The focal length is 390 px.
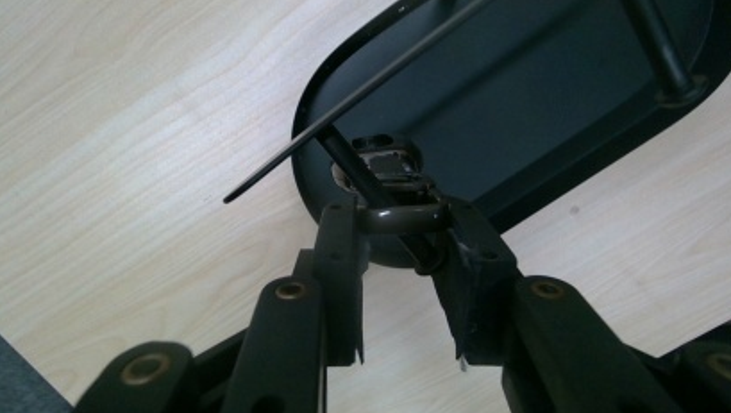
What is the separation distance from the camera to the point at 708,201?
0.929 feet

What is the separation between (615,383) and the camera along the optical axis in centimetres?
5.1

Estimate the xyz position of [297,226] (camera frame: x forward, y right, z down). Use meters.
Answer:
(0.272, -0.048, 0.014)

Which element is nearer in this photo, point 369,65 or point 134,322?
point 369,65

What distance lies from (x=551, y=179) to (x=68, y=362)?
378mm

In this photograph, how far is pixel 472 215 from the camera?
0.096 metres

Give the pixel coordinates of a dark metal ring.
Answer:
(404, 215)

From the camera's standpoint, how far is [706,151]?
0.898 feet

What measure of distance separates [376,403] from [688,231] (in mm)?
272

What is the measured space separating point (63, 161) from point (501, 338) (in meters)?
0.292

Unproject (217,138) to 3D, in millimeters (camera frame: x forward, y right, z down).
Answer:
(255, -98, -45)

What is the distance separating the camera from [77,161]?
0.254 metres

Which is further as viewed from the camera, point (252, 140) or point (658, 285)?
point (658, 285)

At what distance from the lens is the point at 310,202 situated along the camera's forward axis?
26.2cm

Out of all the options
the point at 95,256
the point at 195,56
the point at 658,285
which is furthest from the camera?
the point at 658,285

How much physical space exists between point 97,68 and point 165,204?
0.309 feet

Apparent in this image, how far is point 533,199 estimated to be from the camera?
0.269 meters

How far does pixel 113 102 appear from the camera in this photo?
246 millimetres
